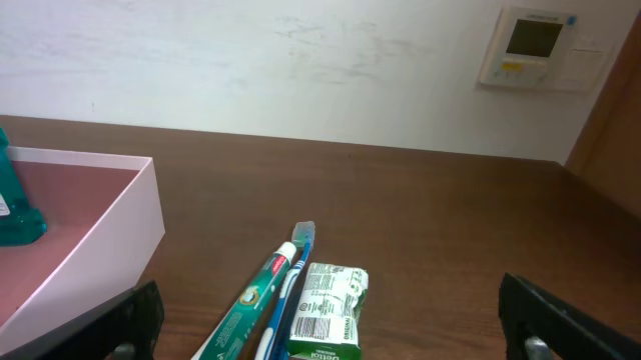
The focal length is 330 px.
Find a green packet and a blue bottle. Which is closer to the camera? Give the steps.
Green packet: pixel (324, 333), depth ≈ 23.6 cm
Blue bottle: pixel (23, 226), depth ≈ 30.9 cm
Depths: 23.6 < 30.9
Closer to the camera: green packet
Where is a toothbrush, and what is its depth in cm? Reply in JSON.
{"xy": [303, 233], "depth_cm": 36.0}
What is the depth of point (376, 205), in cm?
45.5
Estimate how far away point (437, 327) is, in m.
0.29
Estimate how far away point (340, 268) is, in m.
0.30
